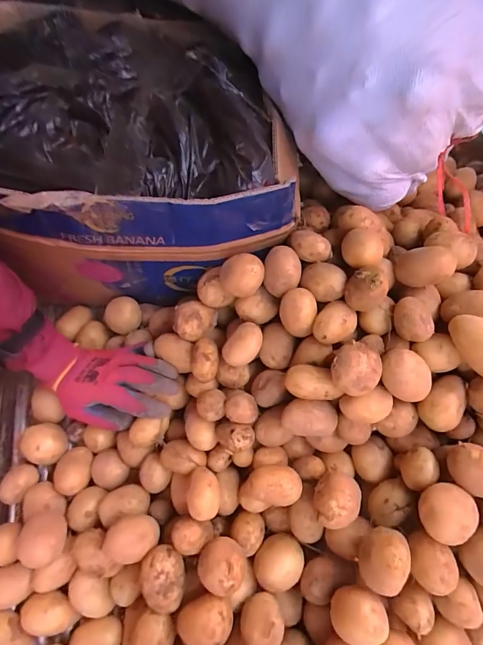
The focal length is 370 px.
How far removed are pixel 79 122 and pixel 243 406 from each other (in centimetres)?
35.2

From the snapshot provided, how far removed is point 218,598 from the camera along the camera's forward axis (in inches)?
13.94

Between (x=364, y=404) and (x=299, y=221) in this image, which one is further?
(x=299, y=221)

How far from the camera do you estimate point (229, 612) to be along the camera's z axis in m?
0.355

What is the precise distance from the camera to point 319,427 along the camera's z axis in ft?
1.242

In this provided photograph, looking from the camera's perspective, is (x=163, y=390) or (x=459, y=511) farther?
(x=163, y=390)

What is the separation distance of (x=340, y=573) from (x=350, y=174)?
1.412 feet

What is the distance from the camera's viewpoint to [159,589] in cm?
36.2

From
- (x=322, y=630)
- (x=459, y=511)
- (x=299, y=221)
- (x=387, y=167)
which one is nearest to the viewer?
(x=459, y=511)

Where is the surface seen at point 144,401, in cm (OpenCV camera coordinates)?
(-11.2, 9.2, 43.4)

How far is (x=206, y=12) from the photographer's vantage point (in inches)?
19.39

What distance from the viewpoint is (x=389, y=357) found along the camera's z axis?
363mm

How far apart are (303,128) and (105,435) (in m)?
0.443

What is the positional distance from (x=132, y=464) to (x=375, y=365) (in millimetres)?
304

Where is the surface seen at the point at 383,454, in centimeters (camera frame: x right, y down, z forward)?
(15.5, 14.4, 40.9)

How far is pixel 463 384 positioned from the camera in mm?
383

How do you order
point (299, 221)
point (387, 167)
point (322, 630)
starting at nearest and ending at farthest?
1. point (322, 630)
2. point (387, 167)
3. point (299, 221)

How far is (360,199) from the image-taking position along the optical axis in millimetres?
475

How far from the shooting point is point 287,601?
14.90 inches

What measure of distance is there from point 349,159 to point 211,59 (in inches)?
8.88

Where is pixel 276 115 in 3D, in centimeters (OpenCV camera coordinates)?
(4.4, -25.6, 46.3)

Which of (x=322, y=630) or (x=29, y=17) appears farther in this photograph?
(x=29, y=17)

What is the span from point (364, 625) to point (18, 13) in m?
0.799
